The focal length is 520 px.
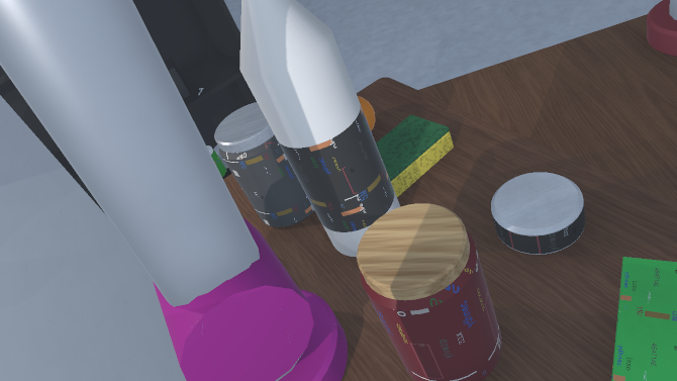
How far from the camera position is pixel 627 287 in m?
0.350

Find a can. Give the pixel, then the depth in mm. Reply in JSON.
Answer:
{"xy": [539, 212], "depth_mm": 476}

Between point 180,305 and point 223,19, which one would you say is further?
point 223,19

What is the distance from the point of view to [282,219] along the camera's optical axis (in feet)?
2.076

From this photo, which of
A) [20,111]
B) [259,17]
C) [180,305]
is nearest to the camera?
[180,305]

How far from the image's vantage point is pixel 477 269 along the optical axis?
36.1 centimetres

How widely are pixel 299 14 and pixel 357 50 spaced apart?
7.978 feet

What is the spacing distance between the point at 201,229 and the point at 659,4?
659 mm

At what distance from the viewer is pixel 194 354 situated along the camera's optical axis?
0.369 metres

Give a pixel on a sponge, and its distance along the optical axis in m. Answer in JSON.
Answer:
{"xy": [412, 150], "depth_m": 0.617}

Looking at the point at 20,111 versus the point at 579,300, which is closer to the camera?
the point at 579,300

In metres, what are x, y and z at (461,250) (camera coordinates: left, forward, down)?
(-0.082, 0.345, 0.040)

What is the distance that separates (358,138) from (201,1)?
1.223 metres

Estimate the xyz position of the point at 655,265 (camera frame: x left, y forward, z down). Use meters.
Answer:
(-0.221, 0.355, 0.052)

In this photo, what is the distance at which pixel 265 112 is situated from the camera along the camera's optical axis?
0.468 metres

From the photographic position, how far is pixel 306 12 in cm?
43.3

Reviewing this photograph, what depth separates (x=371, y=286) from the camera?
0.361 metres

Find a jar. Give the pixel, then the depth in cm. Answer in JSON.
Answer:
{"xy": [430, 295], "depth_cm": 34.5}

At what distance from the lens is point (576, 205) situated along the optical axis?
466mm

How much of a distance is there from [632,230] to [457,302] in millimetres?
226
